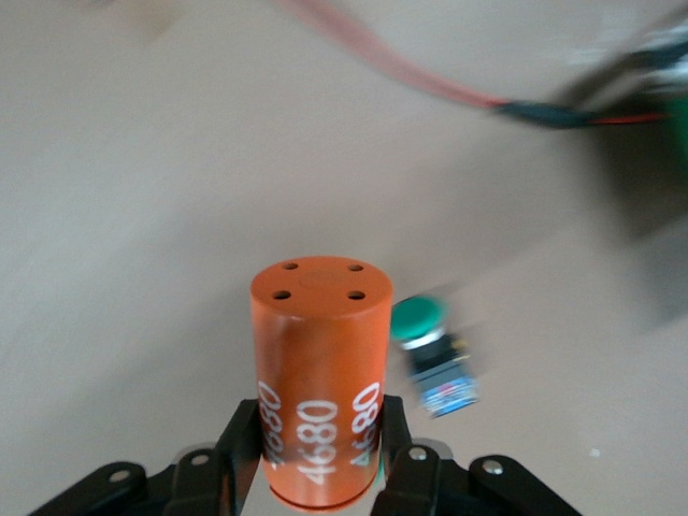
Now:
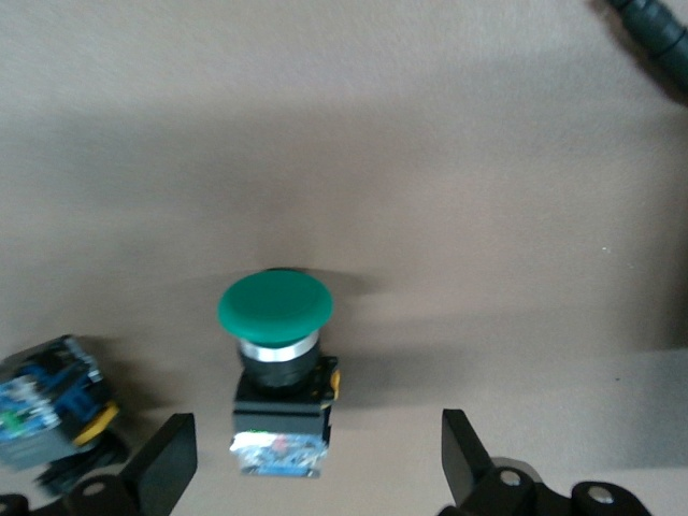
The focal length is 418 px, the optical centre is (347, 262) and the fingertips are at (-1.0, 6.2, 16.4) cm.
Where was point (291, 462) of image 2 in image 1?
[458, 398]
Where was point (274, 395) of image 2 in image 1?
[430, 364]
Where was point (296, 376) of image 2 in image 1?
[436, 349]
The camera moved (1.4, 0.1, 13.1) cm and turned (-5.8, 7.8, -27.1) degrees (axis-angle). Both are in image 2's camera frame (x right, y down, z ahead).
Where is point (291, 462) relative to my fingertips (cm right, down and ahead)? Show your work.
Same point in image 1: (458, 398)
Lens distortion: small
Without the rotation = (458, 398) rotated by (5.8, -7.8, 27.1) degrees = (338, 373)
Disparity in y = 373 - 462 = -89 px
Pixels from centre = 373 - 262 = 111 px
Depth = (focal length * move down - pixels from centre * move ahead) / disparity = (418 * 0.1 - 111 * 13.1) / (-89) = (41.8 - 1454.1) / (-89) = -1412.3 / (-89) = 15.9 cm
Right of the camera = (x - centre x) * depth / focal length = (291 - 347) * 15.9 / 418 = -2.1 cm
Down from the camera = (y - centre y) * depth / focal length = (462 - 262) * 15.9 / 418 = 7.6 cm
Offset = (right, down, depth) - fingertips = (-2.1, 7.6, 15.9) - (-1.0, 6.2, 16.4) = (-1.1, 1.4, -0.5) cm
Between the fingers? maybe
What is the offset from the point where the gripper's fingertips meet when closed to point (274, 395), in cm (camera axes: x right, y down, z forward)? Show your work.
Same point in image 1: (430, 364)
Lens distortion: small
Without the rotation = (430, 364) rotated by (5.8, -7.8, 27.1) degrees = (329, 333)
Disparity in y = 333 - 395 = -62 px
Pixels from centre = 333 - 262 = 71 px
Depth = (focal length * move down - pixels from centre * move ahead) / disparity = (418 * 0.1 - 71 * 13.1) / (-62) = (41.8 - 930.1) / (-62) = -888.3 / (-62) = 14.3 cm
Right of the camera = (x - centre x) * depth / focal length = (274 - 347) * 14.3 / 418 = -2.5 cm
Down from the camera = (y - centre y) * depth / focal length = (395 - 262) * 14.3 / 418 = 4.5 cm
Offset = (right, down, depth) - fingertips = (-2.5, 4.5, 14.3) - (-1.0, 6.2, 16.4) = (-1.5, -1.7, -2.1) cm
Between the fingers? no
